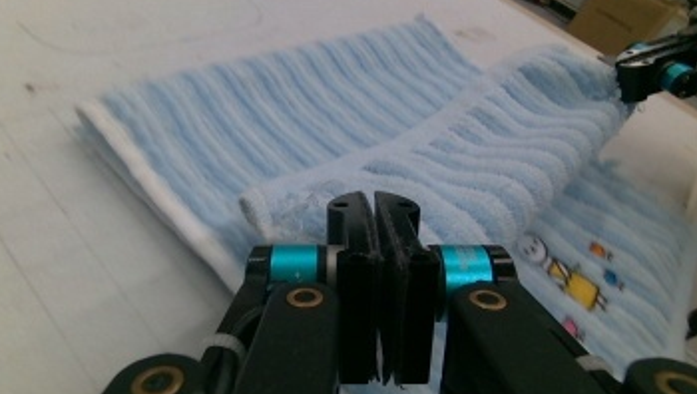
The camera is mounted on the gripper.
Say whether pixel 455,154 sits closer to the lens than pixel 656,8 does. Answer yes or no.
yes
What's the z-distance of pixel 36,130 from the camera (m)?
0.168 metres
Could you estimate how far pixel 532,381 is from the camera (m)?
0.055 metres
